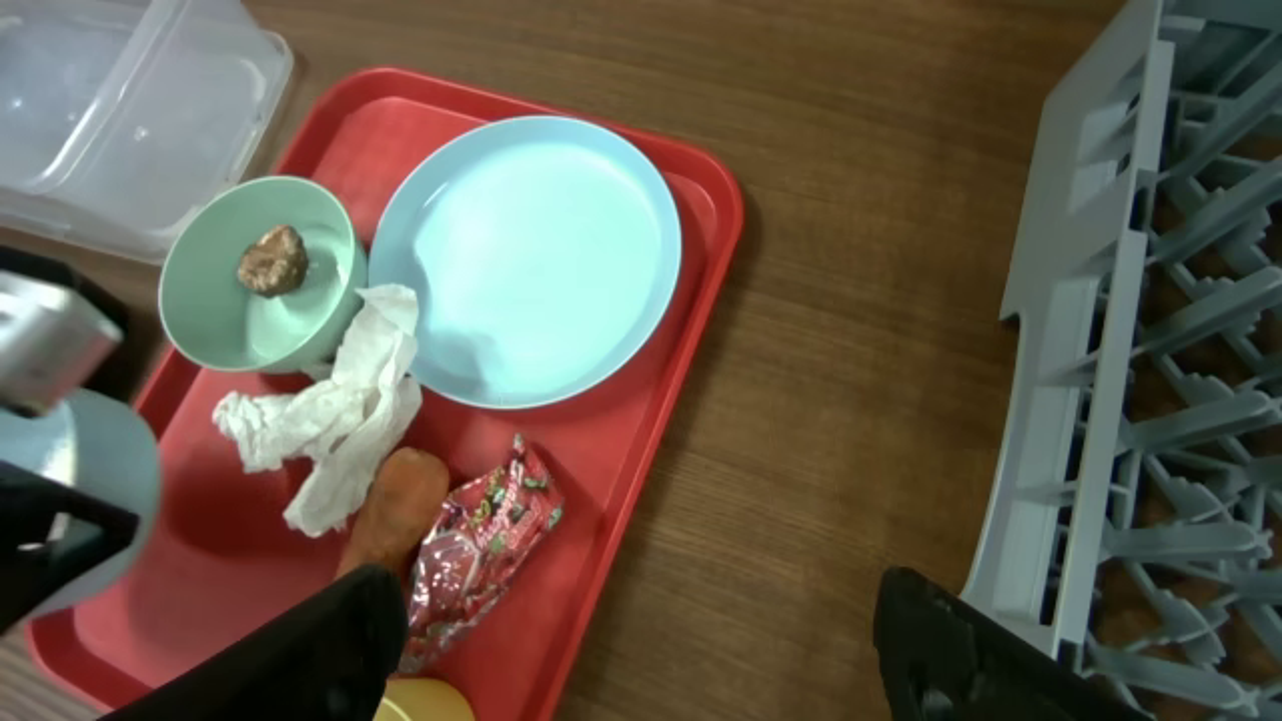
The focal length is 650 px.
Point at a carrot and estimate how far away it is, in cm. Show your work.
Location: (397, 513)
Endpoints: (363, 505), (423, 534)
Size in pixels = sqrt((423 - 363)**2 + (534 - 505)**2) = 67 px
True size ~ 3.3 cm
Depth = focal length * true size / size in pixels = 650 * 3.3 / 67 = 32.0 cm
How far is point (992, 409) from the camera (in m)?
0.341
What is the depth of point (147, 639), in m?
0.354
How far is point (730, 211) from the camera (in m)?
0.377
